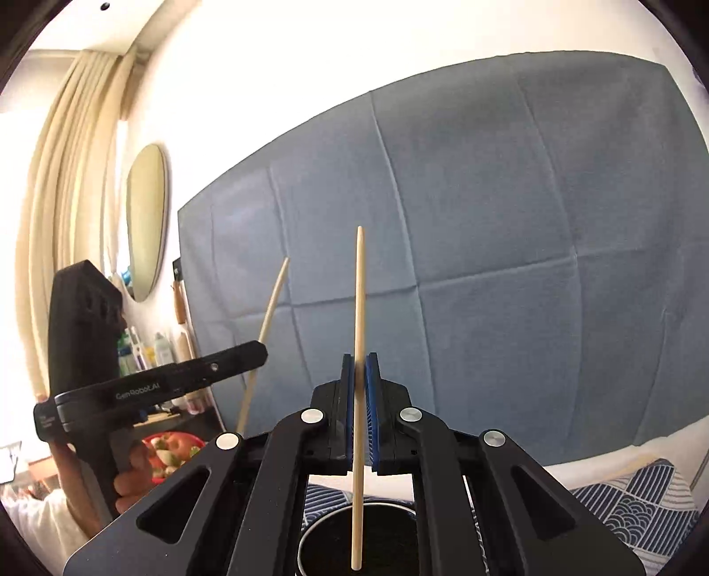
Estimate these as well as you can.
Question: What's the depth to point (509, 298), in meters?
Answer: 0.288

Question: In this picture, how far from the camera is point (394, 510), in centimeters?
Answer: 16.7

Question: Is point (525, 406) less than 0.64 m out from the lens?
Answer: Yes.

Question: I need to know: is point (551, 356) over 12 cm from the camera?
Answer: Yes.

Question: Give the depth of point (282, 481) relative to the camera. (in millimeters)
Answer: 53

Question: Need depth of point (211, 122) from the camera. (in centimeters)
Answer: 50.7

